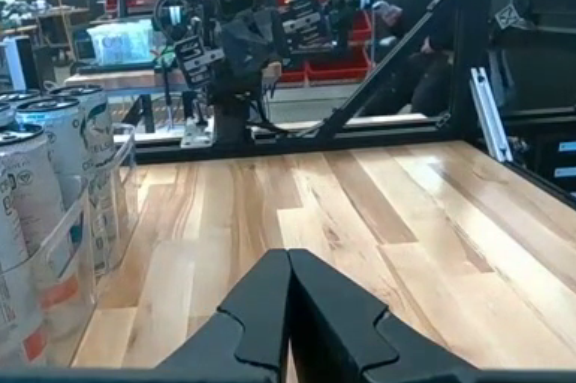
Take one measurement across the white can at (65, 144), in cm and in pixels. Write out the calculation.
Actual size ~ 7.7 cm
Endpoints: (42, 101), (84, 178)
Size in the image = sqrt((84 - 42)**2 + (178 - 101)**2) = 88 px
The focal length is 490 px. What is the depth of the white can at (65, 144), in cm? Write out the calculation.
Depth = focal length * actual size / size in the image = 490 * 7.7 / 88 = 42.9 cm
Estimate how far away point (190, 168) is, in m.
0.732
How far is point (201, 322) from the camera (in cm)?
38.9
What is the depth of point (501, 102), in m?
0.759
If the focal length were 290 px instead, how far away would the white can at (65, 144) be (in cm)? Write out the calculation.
Depth = focal length * actual size / size in the image = 290 * 7.7 / 88 = 25.4 cm
